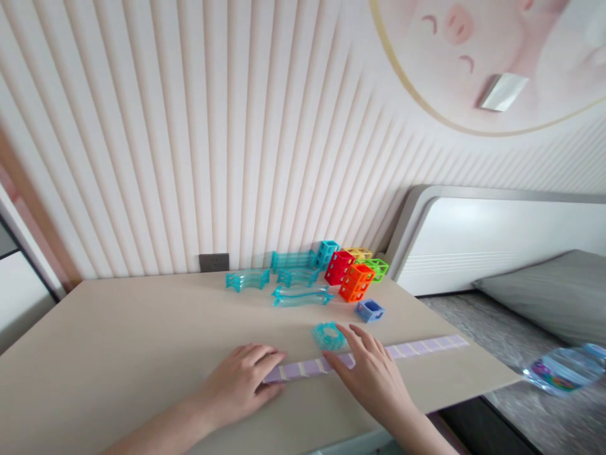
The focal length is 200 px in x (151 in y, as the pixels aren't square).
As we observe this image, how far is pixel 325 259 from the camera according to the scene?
692mm

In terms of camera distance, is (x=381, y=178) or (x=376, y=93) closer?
(x=376, y=93)

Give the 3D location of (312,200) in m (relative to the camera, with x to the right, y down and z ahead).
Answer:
(0.023, -0.106, 0.578)

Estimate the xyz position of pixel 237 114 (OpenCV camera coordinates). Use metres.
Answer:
(-0.137, -0.312, 0.382)

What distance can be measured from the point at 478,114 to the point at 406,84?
0.837 ft

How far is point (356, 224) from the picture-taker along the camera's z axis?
27.51 inches

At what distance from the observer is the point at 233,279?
0.546 metres

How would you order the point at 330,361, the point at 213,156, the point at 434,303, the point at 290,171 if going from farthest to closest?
the point at 434,303, the point at 290,171, the point at 213,156, the point at 330,361

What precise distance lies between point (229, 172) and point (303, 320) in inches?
20.12

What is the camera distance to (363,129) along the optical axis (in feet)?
1.620

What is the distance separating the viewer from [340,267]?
0.598 metres

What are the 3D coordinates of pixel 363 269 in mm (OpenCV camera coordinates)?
(154, 144, 549)

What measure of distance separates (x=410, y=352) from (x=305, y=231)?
0.434 m

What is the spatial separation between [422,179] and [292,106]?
0.488m

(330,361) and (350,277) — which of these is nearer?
(330,361)

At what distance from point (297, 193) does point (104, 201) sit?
0.471 m

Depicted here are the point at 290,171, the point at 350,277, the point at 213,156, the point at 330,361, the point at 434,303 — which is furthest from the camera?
the point at 434,303

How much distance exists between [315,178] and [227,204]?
255 mm

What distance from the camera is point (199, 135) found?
383mm

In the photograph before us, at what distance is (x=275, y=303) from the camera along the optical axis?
510 millimetres

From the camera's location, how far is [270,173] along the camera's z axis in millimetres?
487

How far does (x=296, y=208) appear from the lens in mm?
576

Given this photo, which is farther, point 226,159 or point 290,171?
point 290,171
